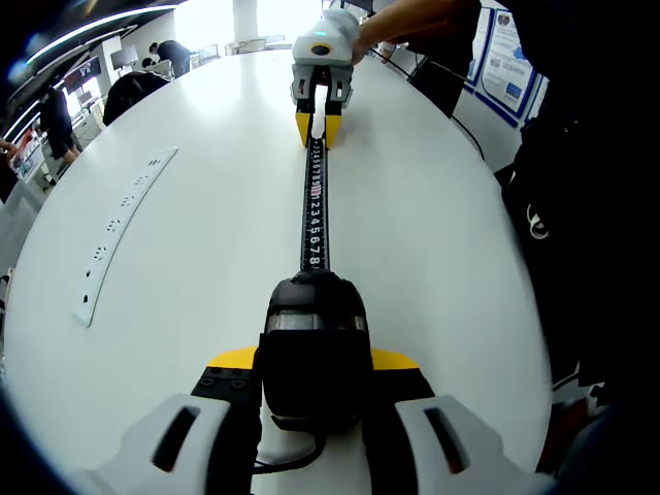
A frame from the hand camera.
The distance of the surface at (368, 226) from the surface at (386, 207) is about 36mm.
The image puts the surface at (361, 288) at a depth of 173mm.
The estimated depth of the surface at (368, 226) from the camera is 208mm.
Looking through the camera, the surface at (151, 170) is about 239mm away.
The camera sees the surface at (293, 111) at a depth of 345mm.
